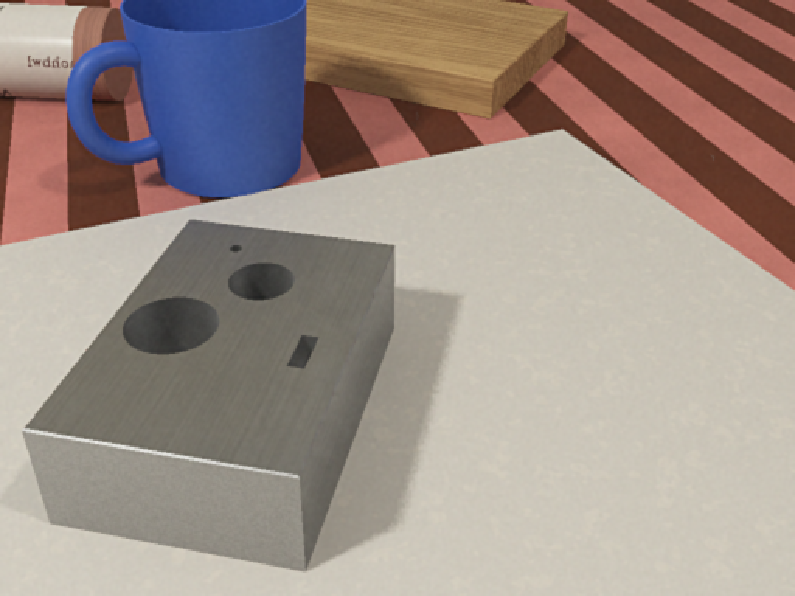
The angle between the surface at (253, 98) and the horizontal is 86 degrees.
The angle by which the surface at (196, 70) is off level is 86 degrees.
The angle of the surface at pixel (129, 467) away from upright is 0 degrees.
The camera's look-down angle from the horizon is 35 degrees.
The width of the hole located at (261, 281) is 2 centimetres.
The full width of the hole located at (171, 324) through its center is 3 centimetres.
